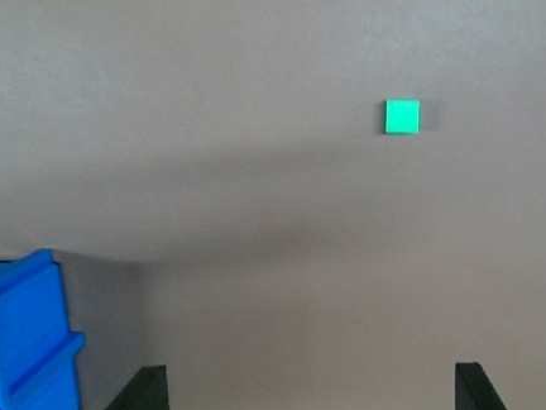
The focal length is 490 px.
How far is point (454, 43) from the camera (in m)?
0.532
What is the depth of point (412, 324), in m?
0.616
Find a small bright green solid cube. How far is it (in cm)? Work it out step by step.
Pixel: (401, 110)
Opposite edges: (402, 99), (402, 133)
Apparent size = 133 - 99 = 34 px
Physical size ~ 3.6 cm
Distance = focal length * physical size / apparent size = 490 * 3.6 / 34 = 51.9 cm
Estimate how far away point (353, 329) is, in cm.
62.3
